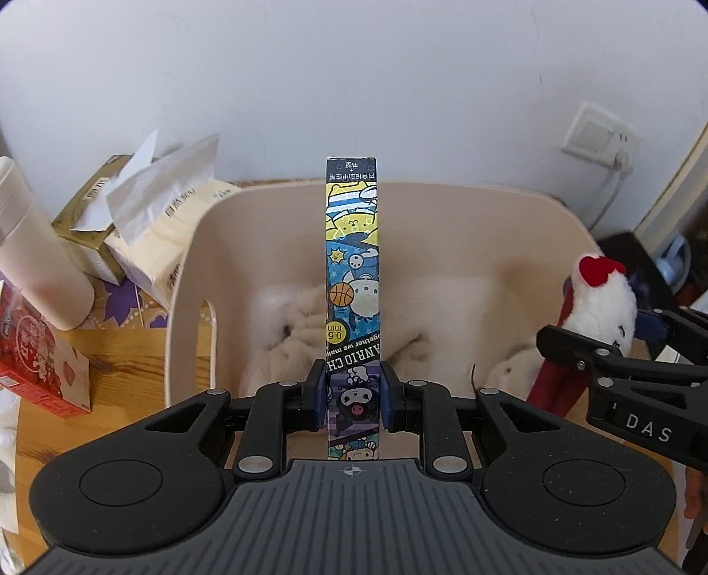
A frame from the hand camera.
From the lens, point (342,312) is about 12.6 centimetres away.
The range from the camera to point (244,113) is 30.9 centimetres.
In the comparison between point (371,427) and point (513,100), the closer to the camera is point (371,427).
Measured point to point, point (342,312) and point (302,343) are 13.1 centimetres apart.
